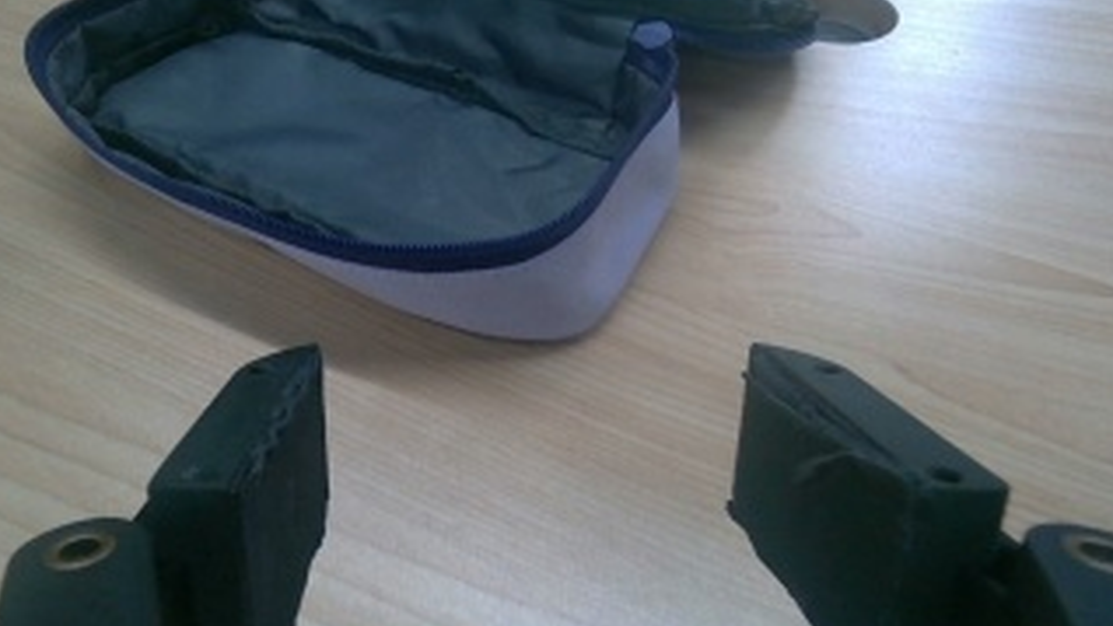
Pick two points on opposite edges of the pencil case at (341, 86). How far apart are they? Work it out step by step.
Actual size ≈ 21.8 cm
Endpoints: (52, 14), (677, 170)
Apparent size = sqrt((677 - 52)^2 + (170 - 14)^2) = 644 px
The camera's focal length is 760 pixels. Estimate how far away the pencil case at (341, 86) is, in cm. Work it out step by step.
Distance from the camera = focal length * actual size / apparent size = 760 * 21.8 / 644 = 25.7 cm
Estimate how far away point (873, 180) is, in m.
0.251
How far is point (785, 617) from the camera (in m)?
0.167
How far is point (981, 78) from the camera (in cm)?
28.2
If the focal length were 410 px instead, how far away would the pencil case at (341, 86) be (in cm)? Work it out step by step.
Distance from the camera = focal length * actual size / apparent size = 410 * 21.8 / 644 = 13.9 cm
